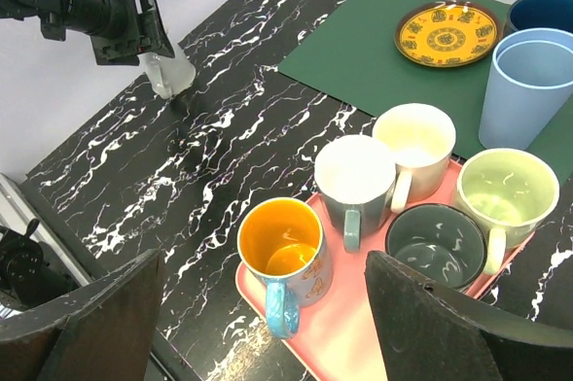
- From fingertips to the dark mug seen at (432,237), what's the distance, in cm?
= 31.8
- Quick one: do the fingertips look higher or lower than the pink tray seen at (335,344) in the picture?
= higher
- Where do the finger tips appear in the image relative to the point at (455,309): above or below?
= above
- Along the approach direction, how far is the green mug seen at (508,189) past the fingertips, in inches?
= 7.9
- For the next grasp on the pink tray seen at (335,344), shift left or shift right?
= right
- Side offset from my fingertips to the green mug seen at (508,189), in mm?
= 264 right
